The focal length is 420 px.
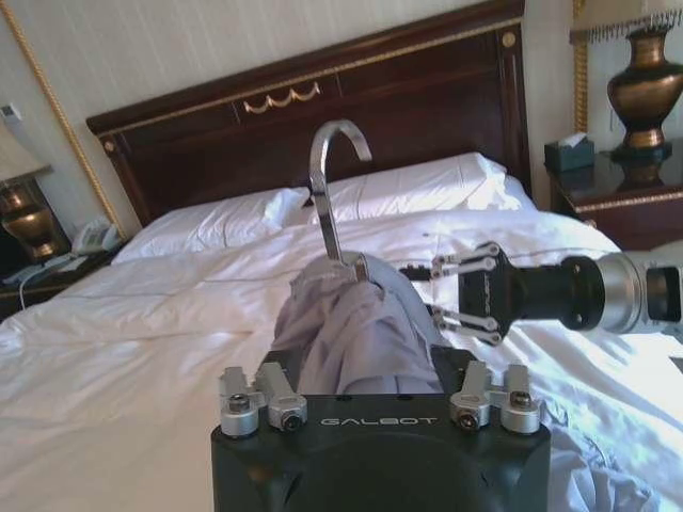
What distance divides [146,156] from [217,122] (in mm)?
434

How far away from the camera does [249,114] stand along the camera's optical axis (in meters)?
1.854

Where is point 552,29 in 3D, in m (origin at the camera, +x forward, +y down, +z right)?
(1.528, -0.849, 0.765)

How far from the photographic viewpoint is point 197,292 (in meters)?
1.153

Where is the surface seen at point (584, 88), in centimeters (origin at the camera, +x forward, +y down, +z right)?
(157.5, -65.3, 91.0)

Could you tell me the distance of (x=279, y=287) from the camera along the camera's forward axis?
42.75 inches

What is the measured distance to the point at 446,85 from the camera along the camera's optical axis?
164.4 cm

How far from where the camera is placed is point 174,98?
6.152ft

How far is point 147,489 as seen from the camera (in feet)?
2.177

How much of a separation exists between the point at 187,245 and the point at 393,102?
1.036 m

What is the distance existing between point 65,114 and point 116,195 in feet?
1.473

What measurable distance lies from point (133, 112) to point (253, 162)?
0.598 metres

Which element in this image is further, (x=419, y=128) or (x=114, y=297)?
(x=419, y=128)

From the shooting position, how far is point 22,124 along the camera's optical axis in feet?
7.081

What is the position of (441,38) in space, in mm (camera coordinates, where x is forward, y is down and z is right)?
(1572, -835, 368)

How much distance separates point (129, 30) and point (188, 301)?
1422 millimetres

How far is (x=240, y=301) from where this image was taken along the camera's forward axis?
1.082 m

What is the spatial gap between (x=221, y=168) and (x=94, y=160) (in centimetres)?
74.1

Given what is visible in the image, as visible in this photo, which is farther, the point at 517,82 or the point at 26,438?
the point at 517,82

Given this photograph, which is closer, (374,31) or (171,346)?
(171,346)

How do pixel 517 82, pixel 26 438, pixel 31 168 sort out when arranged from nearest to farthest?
pixel 26 438 → pixel 517 82 → pixel 31 168

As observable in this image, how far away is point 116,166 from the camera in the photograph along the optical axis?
6.799 ft

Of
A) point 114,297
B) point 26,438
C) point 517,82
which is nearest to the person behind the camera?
point 26,438
